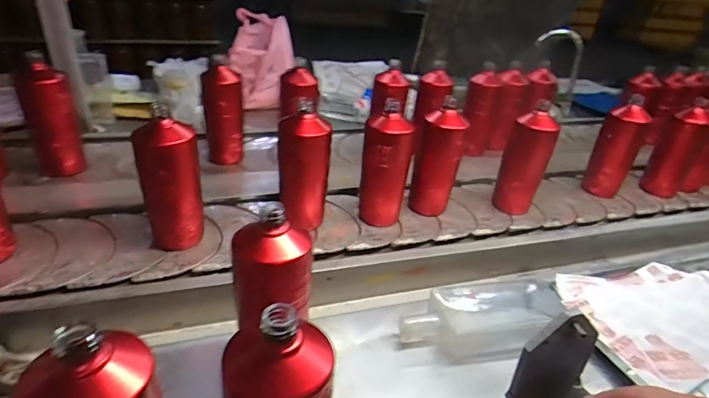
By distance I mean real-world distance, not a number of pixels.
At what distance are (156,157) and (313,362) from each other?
0.406 m

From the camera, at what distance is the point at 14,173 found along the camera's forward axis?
84.1 centimetres

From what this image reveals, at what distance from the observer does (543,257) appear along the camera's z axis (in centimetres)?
81.0

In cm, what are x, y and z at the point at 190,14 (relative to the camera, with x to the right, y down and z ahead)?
(-71.4, -80.3, 192.5)

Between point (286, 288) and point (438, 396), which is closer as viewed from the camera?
point (286, 288)

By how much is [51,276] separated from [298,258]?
0.388 meters

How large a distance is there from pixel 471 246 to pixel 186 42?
1.674 meters

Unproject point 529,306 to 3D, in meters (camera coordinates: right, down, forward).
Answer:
(0.246, 0.151, 0.620)

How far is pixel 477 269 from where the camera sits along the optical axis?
2.433ft

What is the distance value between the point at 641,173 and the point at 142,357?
1236mm

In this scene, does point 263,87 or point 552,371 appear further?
point 263,87

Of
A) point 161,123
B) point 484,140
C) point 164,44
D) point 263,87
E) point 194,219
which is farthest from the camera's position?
point 164,44

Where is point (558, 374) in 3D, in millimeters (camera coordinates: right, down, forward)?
(244, 211, 530)

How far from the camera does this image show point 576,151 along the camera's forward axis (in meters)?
1.171

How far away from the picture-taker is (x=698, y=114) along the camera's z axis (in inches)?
39.43

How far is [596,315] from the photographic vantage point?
0.663 metres

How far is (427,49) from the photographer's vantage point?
5.262 feet

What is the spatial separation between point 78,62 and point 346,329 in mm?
837

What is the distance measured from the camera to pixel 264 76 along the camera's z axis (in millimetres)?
1257

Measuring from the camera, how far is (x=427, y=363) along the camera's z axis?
0.567m

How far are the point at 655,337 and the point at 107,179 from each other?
3.209 feet

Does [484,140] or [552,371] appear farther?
[484,140]

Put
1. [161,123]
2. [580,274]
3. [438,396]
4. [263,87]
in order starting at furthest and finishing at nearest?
[263,87], [580,274], [161,123], [438,396]
